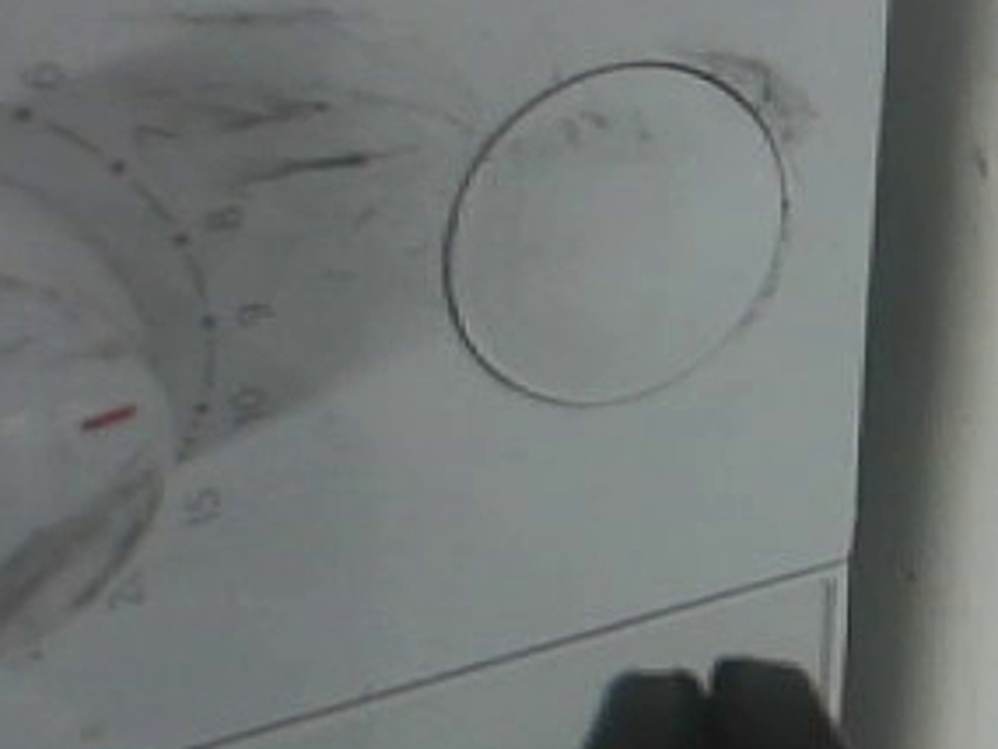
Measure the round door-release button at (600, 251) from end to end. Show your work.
Physical size ≈ 3.5 cm
Edge pixels: (487, 364), (747, 105)
Size in the image = sqrt((747 - 487)^2 + (364 - 105)^2) = 367 px
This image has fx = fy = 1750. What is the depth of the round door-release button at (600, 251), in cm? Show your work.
Depth = focal length * physical size / size in the image = 1750 * 3.5 / 367 = 16.7 cm
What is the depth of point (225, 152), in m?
0.15
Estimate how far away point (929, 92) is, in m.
0.20
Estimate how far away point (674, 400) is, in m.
0.18
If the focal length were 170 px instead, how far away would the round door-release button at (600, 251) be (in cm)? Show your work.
Depth = focal length * physical size / size in the image = 170 * 3.5 / 367 = 1.6 cm
